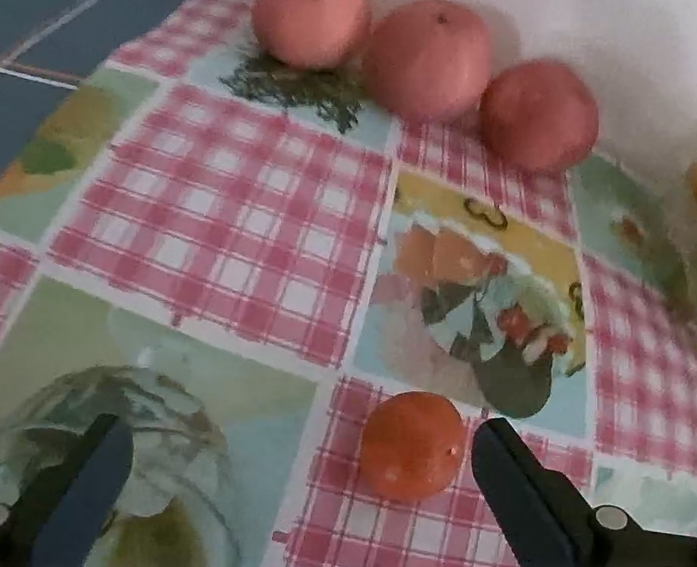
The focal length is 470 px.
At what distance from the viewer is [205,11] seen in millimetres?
277

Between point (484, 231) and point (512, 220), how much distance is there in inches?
1.07

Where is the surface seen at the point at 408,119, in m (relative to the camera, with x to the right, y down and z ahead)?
(0.037, -0.097, 0.263)

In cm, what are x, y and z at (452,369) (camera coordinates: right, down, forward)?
(4.2, 3.4, 18.1)

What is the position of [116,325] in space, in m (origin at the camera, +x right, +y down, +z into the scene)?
(-0.082, 0.015, 0.150)

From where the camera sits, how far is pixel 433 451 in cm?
13.3

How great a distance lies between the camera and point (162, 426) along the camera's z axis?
139mm

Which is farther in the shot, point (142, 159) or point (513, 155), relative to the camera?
point (513, 155)

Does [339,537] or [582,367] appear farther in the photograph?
[582,367]

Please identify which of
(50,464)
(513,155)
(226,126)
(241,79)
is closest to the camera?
(50,464)

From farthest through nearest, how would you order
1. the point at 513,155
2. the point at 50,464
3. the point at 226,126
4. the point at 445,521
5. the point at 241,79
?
the point at 513,155 > the point at 241,79 > the point at 226,126 > the point at 445,521 > the point at 50,464

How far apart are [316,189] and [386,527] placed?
0.144 m

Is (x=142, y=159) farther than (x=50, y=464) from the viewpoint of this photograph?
Yes

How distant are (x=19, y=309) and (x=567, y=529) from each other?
17.9 centimetres

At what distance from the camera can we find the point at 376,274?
193 mm

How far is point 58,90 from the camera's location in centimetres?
20.1

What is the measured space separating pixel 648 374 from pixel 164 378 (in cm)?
24.0

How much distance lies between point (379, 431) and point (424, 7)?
224mm

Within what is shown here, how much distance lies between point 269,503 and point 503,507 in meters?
0.079

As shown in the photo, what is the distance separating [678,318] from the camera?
25.8 centimetres

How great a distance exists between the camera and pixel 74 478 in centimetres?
7.0

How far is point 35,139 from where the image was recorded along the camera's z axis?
179 millimetres

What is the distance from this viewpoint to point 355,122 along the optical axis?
0.248 meters
